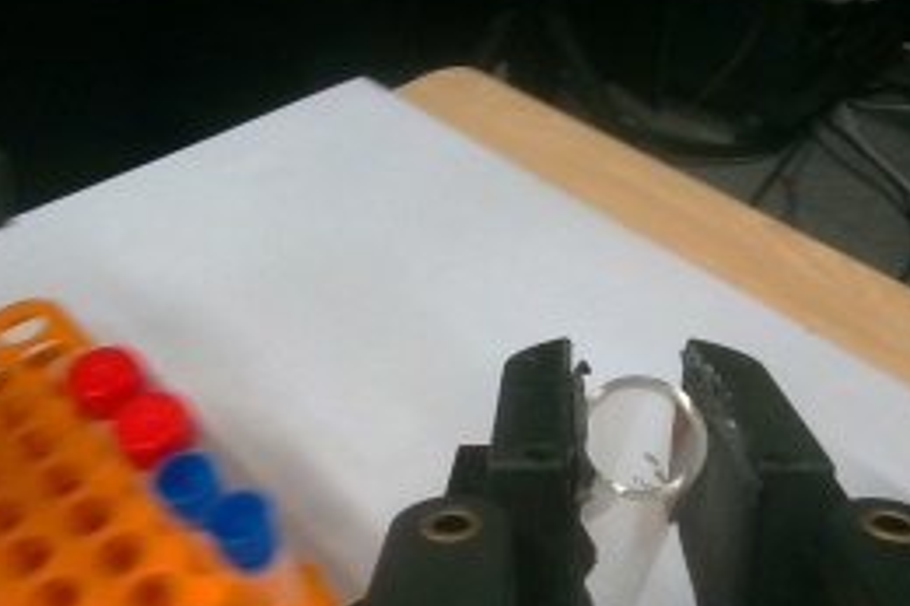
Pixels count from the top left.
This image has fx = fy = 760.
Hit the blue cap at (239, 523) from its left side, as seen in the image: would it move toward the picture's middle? yes
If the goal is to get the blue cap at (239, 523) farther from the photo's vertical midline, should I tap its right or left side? right
